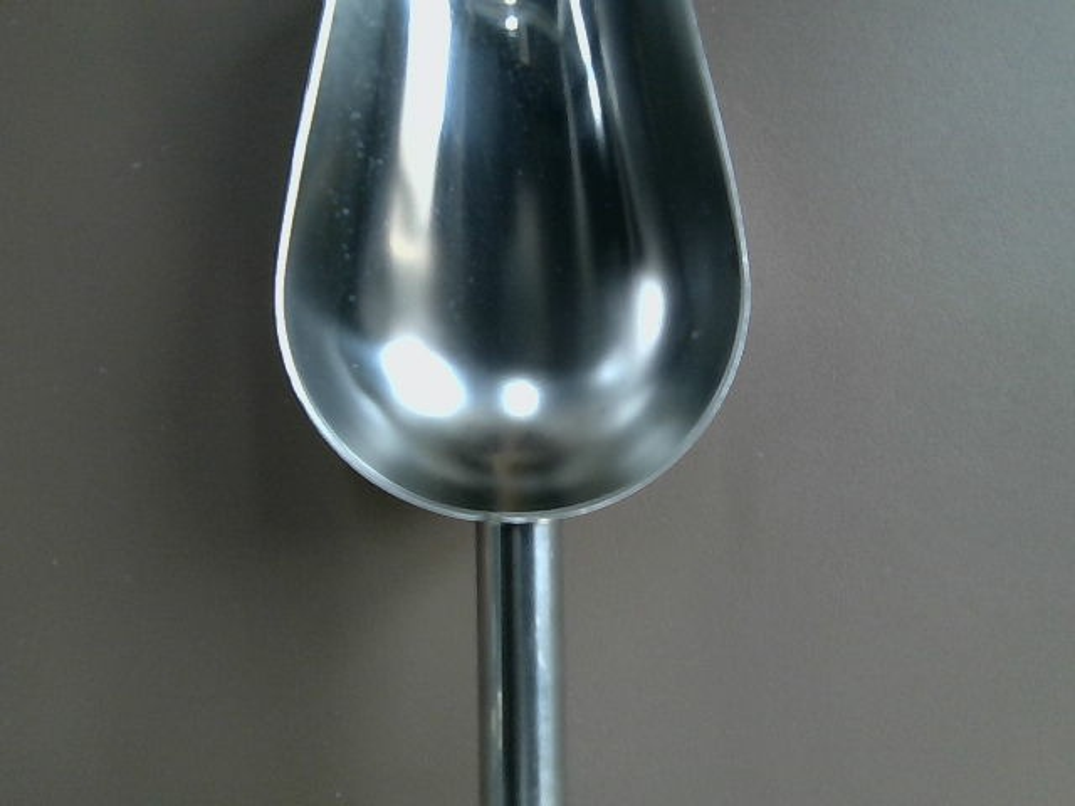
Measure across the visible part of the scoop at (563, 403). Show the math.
Real size: about 8.3 cm
Edges: (303, 403), (719, 403)
Size in the image = 719 - 303 = 416 px
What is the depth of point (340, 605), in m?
0.21
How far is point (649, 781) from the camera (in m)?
0.21
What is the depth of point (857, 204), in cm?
19.8
